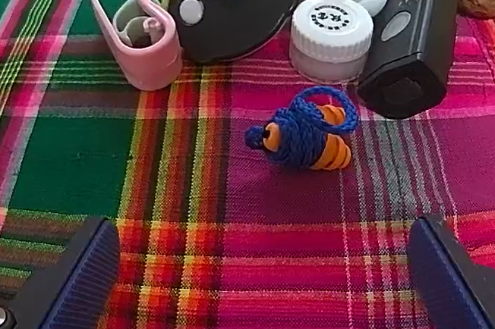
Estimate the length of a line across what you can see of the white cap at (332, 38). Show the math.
Real size ≈ 2.6 cm
Edge pixels: (291, 32), (370, 44)
Size in pixels = sqrt((370 - 291)^2 + (44 - 32)^2) = 80 px
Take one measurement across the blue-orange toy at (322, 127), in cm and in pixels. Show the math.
Real size ≈ 2.4 cm
Edge pixels: (264, 125), (355, 129)
Size in pixels = sqrt((355 - 264)^2 + (129 - 125)^2) = 91 px
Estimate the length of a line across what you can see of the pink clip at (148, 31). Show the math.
Real size ≈ 2.3 cm
Edge pixels: (111, 50), (173, 19)
Size in pixels = sqrt((173 - 111)^2 + (50 - 19)^2) = 69 px
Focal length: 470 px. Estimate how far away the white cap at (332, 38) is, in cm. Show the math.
Depth = focal length * real size / size in pixels = 470 * 2.6 / 80 = 15.3 cm
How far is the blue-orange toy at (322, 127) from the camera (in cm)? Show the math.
Depth = focal length * real size / size in pixels = 470 * 2.4 / 91 = 12.4 cm
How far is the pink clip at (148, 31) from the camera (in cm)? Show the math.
Depth = focal length * real size / size in pixels = 470 * 2.3 / 69 = 15.7 cm
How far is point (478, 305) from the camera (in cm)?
7.5
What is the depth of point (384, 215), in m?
0.124
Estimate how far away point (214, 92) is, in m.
0.154
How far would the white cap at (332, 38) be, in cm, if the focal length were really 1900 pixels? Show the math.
Depth = focal length * real size / size in pixels = 1900 * 2.6 / 80 = 61.8 cm
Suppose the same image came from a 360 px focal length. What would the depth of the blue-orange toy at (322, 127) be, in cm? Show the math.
Depth = focal length * real size / size in pixels = 360 * 2.4 / 91 = 9.5 cm
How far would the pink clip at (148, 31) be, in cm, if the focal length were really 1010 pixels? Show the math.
Depth = focal length * real size / size in pixels = 1010 * 2.3 / 69 = 33.7 cm
